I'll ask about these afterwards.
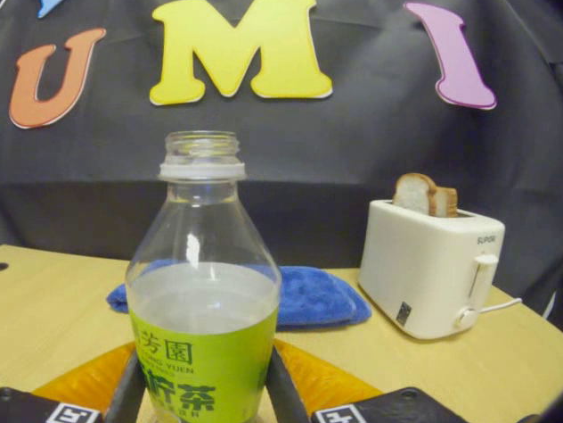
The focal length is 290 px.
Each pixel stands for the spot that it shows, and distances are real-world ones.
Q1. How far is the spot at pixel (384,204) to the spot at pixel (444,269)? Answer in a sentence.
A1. I'd say 161 mm.

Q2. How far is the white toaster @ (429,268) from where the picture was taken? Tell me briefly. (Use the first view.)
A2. Depth: 287 mm.

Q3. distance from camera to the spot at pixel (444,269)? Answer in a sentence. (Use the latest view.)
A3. Its depth is about 272 mm.

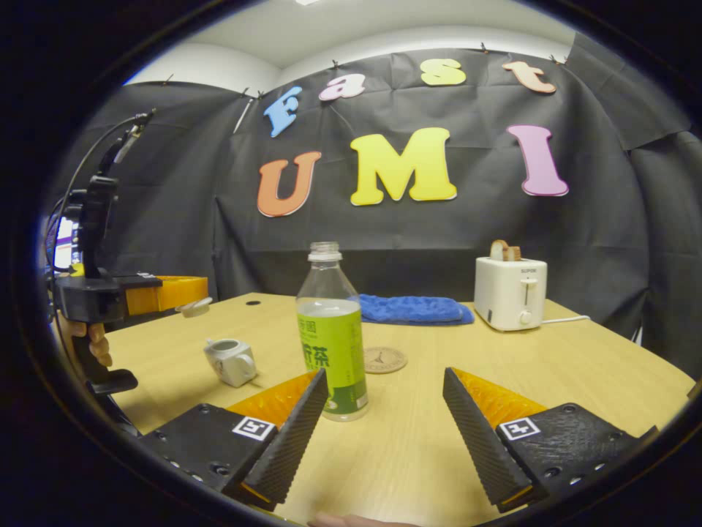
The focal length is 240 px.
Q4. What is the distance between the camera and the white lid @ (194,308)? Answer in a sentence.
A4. The camera is 225 mm from the white lid @ (194,308).

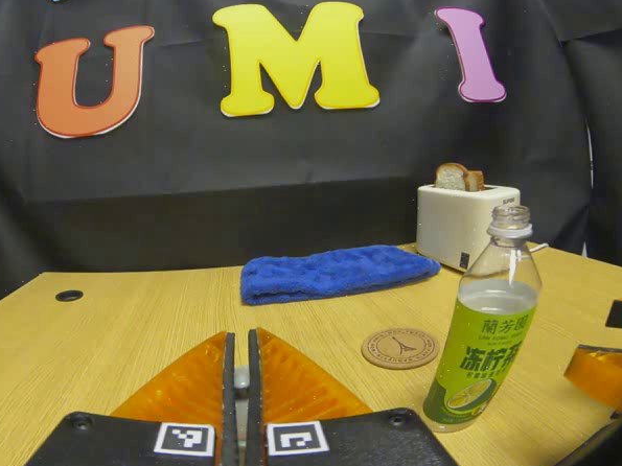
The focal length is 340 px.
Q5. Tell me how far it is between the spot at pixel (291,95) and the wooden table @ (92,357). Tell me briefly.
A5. Estimated: 605 mm.

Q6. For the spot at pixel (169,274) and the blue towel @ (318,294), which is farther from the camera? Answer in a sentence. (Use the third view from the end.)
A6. The blue towel @ (318,294) is deeper.

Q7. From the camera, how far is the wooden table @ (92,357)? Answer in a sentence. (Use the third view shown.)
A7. I'd estimate 300 mm.

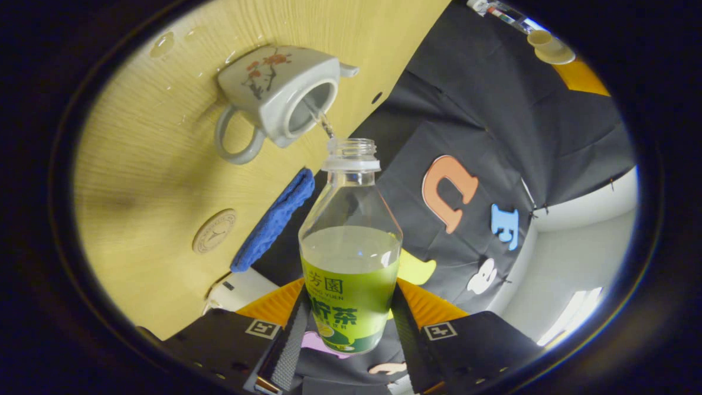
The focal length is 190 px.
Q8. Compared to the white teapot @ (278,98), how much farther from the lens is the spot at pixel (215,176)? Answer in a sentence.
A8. The spot at pixel (215,176) is 96 mm farther back.

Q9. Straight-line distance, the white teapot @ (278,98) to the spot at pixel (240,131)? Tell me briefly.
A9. approx 123 mm

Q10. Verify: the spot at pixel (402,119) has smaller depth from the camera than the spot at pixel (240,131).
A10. No.

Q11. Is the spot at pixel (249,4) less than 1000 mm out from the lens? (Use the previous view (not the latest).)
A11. Yes.

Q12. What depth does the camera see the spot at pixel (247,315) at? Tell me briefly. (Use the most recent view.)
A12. Around 71 mm.

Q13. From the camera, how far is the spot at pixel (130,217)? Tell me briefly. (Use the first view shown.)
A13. Close to 505 mm.

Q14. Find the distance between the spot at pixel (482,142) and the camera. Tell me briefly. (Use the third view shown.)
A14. About 681 mm from the camera.

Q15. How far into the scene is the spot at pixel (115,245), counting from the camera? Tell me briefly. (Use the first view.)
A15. Maybe 515 mm.

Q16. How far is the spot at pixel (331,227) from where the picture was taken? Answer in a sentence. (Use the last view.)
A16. The depth is 96 mm.

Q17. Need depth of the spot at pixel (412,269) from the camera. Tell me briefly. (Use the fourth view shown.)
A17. Depth: 683 mm.

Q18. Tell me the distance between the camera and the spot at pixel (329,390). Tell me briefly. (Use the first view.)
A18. Looks like 85 mm.

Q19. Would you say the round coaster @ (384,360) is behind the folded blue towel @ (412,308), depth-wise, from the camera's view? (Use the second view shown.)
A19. No.

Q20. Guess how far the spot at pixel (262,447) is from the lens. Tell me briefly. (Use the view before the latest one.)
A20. Maybe 69 mm.

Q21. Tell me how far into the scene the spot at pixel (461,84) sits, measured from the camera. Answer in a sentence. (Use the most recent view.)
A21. It's 644 mm away.

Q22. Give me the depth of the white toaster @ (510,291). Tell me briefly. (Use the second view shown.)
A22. About 372 mm from the camera.

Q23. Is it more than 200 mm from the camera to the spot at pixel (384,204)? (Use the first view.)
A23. Yes.

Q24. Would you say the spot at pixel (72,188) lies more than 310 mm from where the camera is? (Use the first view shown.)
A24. Yes.

